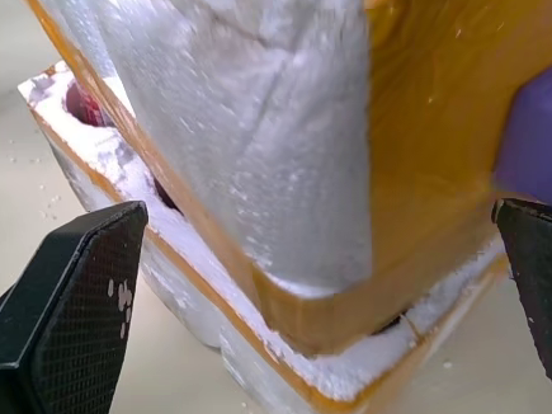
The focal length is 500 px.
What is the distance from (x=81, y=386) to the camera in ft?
0.228

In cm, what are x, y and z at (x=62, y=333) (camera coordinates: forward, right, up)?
(6.5, -2.8, -1.7)

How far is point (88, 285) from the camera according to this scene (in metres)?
0.072

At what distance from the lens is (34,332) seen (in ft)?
0.197

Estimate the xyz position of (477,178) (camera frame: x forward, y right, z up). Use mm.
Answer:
(99, 39, 6)

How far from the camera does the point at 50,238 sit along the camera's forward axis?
0.077 meters

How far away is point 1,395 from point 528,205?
0.088 metres

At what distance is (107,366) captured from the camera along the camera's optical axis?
78mm

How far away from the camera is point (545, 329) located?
8.7cm

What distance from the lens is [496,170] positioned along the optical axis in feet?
0.325

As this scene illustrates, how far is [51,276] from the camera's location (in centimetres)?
6.8

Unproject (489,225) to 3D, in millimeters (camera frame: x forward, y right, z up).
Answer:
(127, 53, -4)

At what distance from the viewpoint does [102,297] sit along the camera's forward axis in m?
0.077
